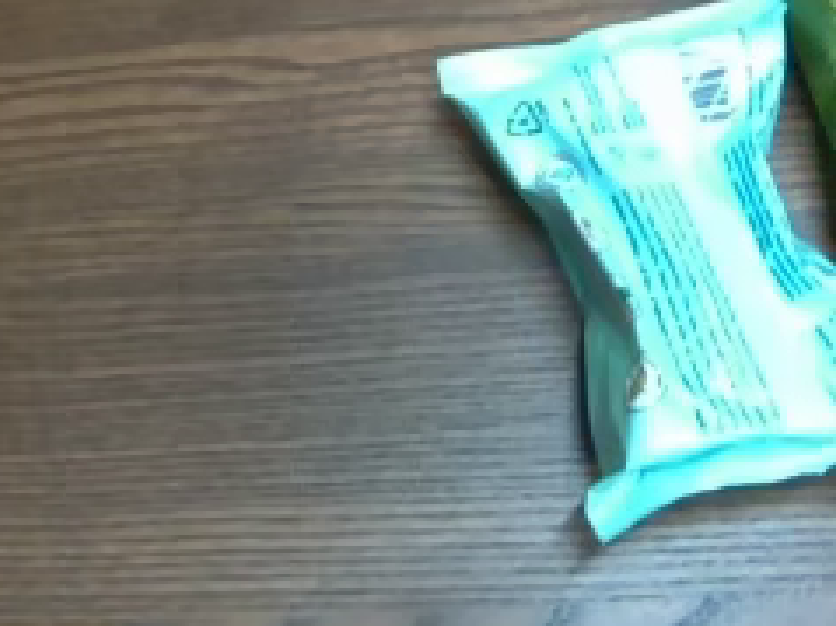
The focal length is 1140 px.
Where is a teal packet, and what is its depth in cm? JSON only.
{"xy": [760, 382], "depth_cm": 23.7}
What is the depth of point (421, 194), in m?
0.306
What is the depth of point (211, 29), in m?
0.338
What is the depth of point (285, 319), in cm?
29.8
